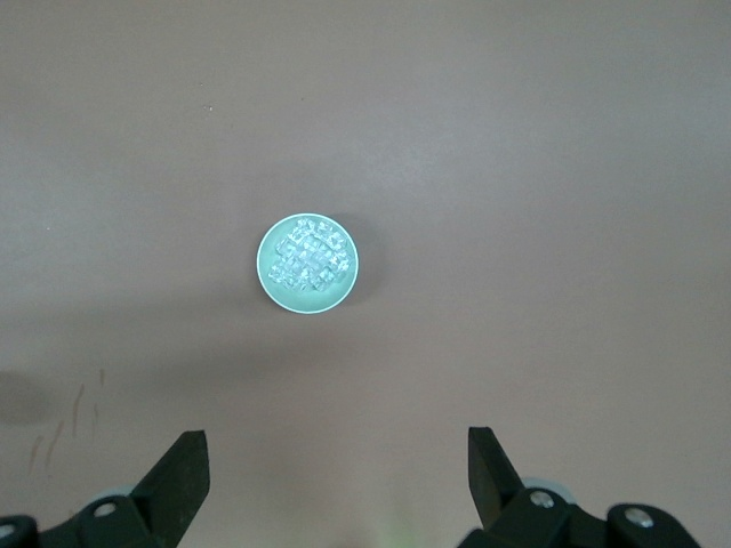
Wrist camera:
If I'm looking through this camera, how far away is the bowl at (273, 287) in cm?
61
From the camera, how far is the spot at (409, 144) in cm?
62
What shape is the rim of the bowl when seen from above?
The rim of the bowl is round.
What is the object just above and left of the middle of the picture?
A bowl of clear cubes
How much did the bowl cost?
I can't tell what the bowl cost from a photo.
Are the camera and the spot at (248, 257) separated by more than 80 cm? Answer yes or no.
No.
Give the depth of the spot at (5, 304) relative to the camera. Answer in cm.
63
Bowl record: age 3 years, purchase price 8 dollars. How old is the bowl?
The bowl is 3 years old.
